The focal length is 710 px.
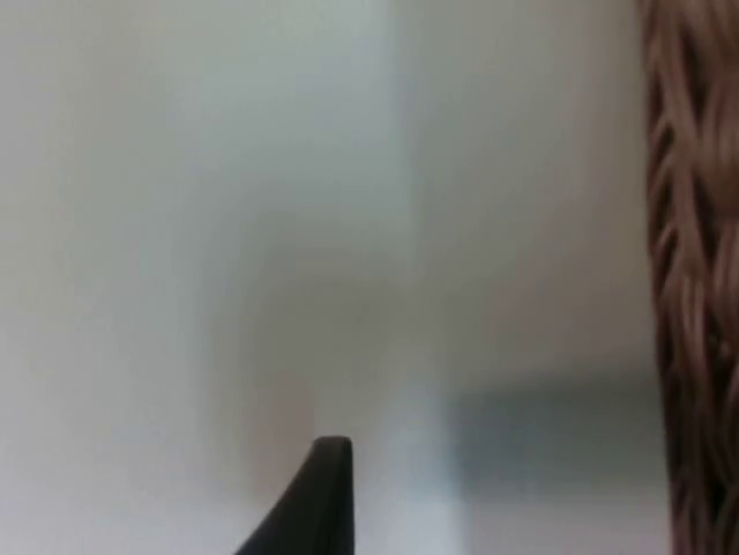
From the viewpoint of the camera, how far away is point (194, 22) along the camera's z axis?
0.396 ft

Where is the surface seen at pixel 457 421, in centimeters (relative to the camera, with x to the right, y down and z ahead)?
(1.7, 2.6, 14.1)

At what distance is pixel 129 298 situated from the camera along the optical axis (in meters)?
0.122

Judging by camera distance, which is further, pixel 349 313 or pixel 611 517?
pixel 611 517

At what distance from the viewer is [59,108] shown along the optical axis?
11.6 centimetres

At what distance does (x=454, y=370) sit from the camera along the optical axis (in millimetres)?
140

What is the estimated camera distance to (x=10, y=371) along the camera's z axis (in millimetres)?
118

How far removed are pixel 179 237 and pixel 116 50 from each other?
0.032m

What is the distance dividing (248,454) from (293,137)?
0.058 m

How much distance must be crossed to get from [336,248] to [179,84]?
3.9cm

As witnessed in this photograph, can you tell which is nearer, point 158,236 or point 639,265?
point 158,236

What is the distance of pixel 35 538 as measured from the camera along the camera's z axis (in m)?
0.122

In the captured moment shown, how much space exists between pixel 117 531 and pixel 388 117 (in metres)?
0.088

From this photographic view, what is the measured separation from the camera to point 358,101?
129 mm

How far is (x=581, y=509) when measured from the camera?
151 mm

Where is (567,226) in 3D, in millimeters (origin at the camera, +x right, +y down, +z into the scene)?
(39, -13, 143)

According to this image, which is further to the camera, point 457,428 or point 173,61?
point 457,428

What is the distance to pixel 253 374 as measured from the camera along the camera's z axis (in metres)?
0.129

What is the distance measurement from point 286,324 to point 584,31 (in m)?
0.081

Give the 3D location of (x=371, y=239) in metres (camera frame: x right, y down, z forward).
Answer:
(-0.001, -0.009, 0.132)
